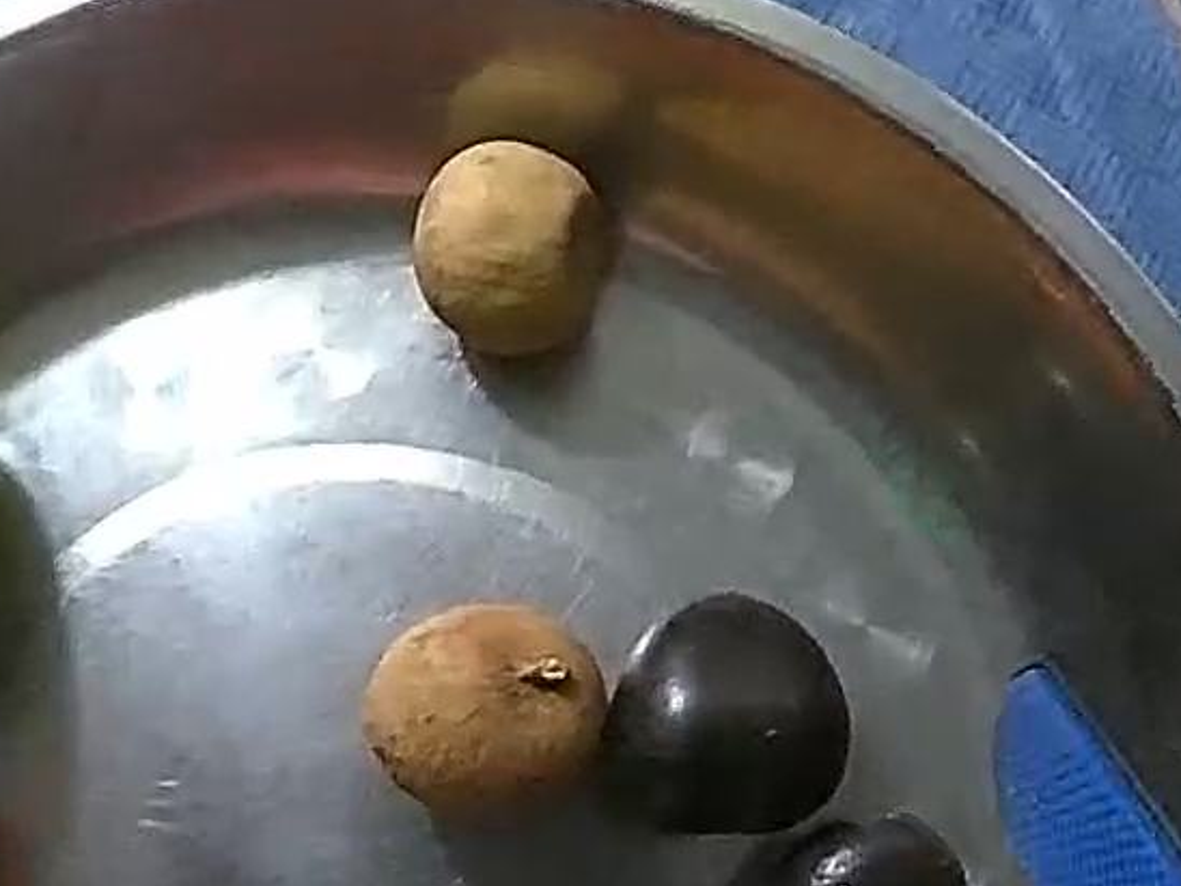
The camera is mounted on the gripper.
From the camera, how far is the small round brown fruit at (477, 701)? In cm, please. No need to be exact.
about 14 cm
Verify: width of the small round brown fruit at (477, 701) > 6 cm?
no
